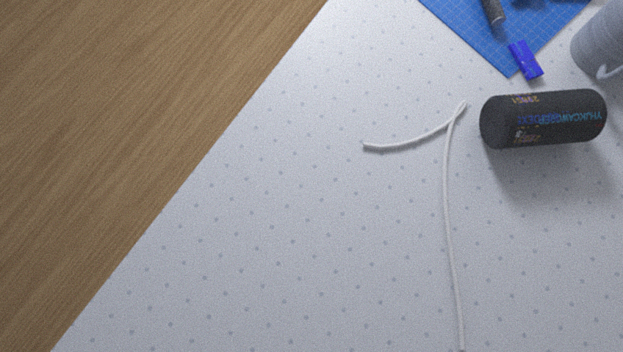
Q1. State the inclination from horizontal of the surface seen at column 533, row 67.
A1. 0°.

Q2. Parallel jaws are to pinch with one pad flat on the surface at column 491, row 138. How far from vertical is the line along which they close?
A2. 90°.

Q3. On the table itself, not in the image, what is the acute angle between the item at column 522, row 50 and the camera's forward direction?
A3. 23°.

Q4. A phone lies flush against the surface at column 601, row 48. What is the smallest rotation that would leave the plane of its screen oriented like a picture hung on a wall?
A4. 4°.

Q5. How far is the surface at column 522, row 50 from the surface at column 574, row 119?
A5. 5.3 inches.

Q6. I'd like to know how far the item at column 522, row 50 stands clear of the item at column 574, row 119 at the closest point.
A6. 1.5 inches.

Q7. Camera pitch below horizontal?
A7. 76°.

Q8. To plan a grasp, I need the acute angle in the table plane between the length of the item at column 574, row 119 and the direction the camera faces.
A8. 83°.

